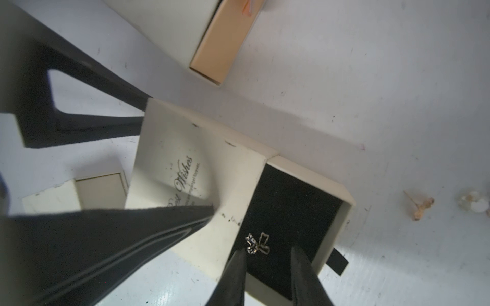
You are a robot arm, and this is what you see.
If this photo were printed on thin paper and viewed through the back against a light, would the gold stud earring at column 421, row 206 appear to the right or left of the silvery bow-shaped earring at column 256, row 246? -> left
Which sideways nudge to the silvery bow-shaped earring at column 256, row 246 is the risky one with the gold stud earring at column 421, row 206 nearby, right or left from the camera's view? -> right
